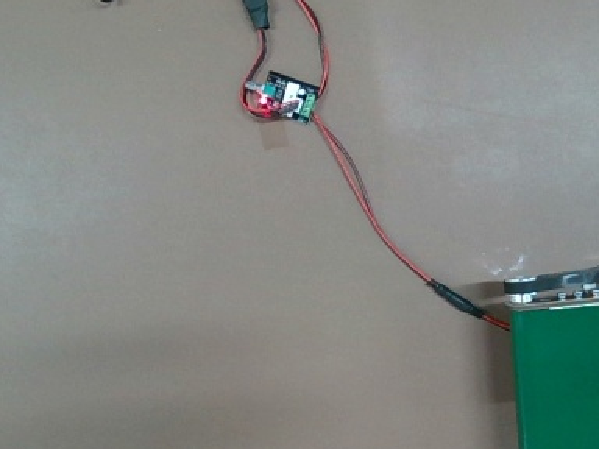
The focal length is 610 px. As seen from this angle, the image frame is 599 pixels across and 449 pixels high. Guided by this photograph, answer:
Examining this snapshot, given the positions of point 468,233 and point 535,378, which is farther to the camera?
point 468,233

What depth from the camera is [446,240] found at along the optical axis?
563 millimetres

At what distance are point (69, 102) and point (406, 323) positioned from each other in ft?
1.245

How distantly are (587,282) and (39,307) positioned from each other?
0.508m

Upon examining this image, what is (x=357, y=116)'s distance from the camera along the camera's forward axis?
0.568m

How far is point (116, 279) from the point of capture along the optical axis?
0.587m

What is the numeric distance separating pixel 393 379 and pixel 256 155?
250 millimetres

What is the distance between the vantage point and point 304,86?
564mm

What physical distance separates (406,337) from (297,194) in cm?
17.1

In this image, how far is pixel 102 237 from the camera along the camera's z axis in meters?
0.587

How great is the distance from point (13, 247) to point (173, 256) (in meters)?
0.157

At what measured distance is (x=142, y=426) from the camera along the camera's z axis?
1.923 ft

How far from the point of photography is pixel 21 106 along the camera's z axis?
0.591 metres

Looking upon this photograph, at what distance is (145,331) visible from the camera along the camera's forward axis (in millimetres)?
585

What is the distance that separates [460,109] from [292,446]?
35.8cm

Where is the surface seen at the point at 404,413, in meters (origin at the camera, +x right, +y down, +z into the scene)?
(0.102, 0.183, 0.567)

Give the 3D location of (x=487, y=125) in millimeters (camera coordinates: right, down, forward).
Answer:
(174, -91, 559)

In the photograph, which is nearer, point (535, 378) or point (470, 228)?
point (535, 378)

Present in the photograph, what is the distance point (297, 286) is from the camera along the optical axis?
0.574 meters

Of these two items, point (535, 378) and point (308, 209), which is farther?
point (308, 209)

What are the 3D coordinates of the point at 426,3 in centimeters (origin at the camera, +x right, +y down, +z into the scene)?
(11.6, -20.0, 56.2)
